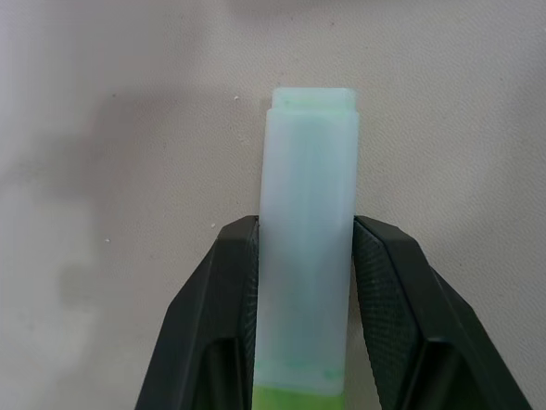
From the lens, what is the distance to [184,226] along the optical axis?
0.106 m

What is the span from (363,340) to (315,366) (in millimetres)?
13

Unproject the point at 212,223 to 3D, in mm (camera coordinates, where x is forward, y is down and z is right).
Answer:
(102, 5, -17)

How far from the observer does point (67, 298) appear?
117 millimetres

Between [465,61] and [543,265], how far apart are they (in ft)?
0.185

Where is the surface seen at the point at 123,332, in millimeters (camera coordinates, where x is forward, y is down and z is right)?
(111, 39, -45)

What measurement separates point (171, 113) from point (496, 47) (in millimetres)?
92

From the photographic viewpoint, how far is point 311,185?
3.80 inches

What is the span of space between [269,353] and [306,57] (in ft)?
0.262

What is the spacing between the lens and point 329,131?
0.326 feet

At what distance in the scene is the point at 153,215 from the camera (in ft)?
0.362

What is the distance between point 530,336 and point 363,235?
0.049m

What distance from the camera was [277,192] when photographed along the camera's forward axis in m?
0.098

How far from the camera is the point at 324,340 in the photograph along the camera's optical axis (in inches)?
3.52

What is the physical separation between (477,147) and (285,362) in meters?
0.074

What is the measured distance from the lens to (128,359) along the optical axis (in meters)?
0.109

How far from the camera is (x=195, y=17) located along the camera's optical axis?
0.366 feet

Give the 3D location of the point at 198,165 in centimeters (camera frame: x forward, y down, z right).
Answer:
(10.6, -1.1, -2.1)
